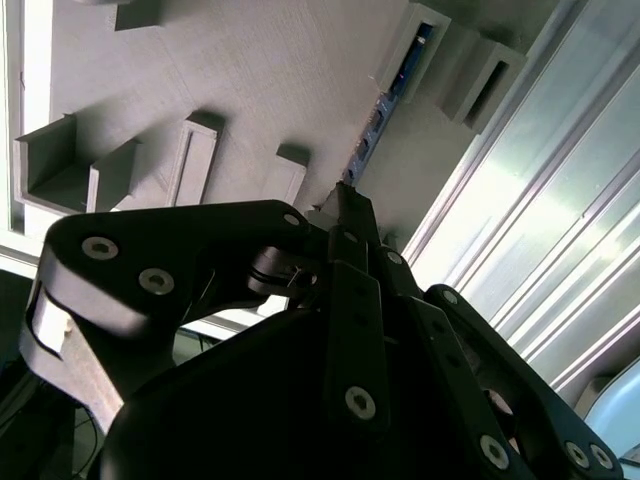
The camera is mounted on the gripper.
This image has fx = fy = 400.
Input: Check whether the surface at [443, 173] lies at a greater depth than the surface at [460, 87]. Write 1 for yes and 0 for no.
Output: 1
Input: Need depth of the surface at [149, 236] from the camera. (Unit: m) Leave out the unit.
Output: 0.084
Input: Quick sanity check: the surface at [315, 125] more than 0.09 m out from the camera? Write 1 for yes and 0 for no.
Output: 1
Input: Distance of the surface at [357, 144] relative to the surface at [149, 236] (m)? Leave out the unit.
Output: 0.139
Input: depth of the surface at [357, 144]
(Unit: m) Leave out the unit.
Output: 0.202
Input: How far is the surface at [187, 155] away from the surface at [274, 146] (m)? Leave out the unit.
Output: 0.045
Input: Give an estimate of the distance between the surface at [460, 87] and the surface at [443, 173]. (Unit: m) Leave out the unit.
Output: 0.048
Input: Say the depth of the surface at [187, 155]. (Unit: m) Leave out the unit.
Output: 0.203
